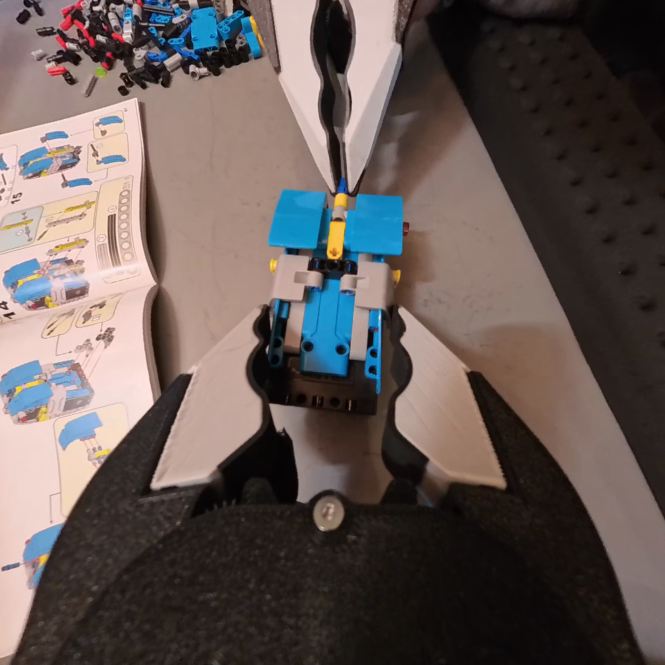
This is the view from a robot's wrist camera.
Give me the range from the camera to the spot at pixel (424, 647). Depth: 3.8 centimeters.
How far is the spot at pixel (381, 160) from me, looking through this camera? Approximately 21.5 centimeters.
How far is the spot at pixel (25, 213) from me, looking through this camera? 20.6 centimeters or so.
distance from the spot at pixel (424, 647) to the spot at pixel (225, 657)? My estimate is 2.7 centimeters.
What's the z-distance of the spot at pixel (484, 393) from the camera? It's roughly 8.2 centimeters from the lens.
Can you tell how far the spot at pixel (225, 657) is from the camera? 3.7 centimeters or so.
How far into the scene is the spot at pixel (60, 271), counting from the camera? Approximately 18.5 centimeters.
